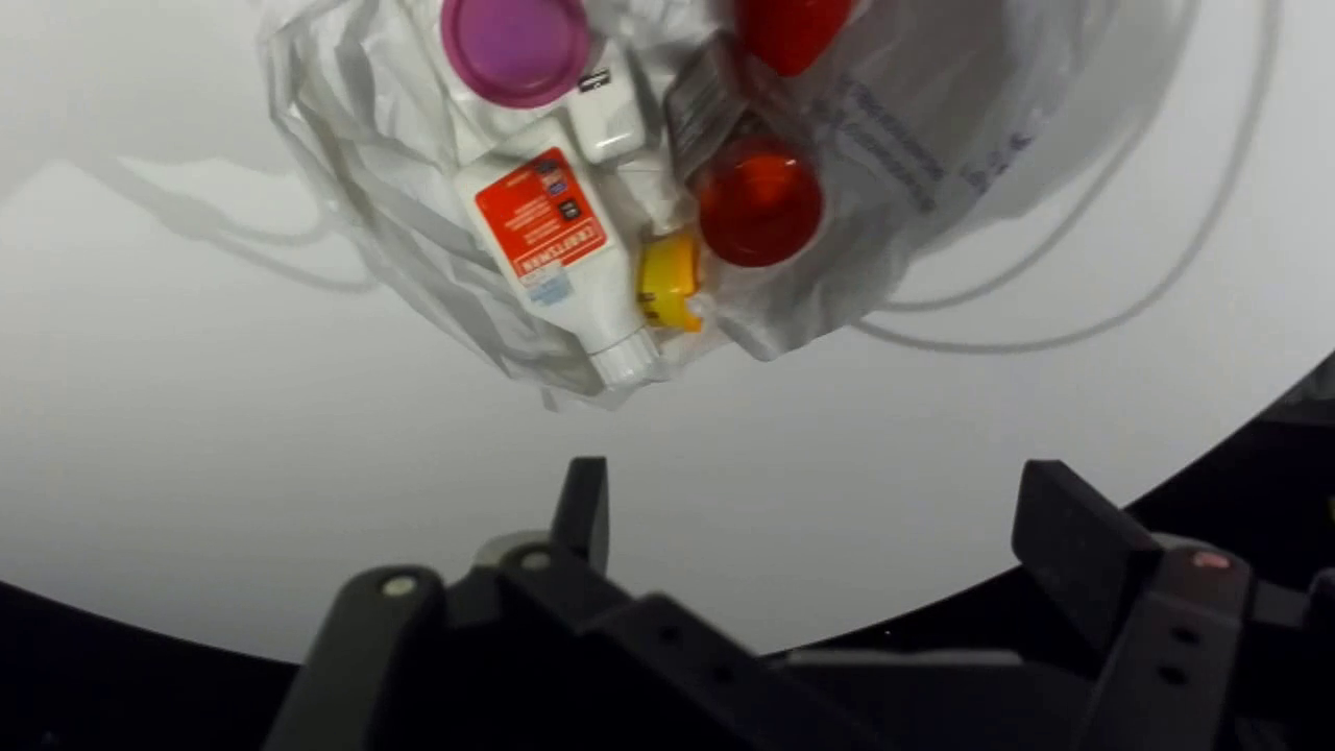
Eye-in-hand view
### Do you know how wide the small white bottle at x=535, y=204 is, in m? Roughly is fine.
0.05 meters

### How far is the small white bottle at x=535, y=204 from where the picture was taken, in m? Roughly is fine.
0.32 meters

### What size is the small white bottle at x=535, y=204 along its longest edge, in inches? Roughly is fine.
5 inches

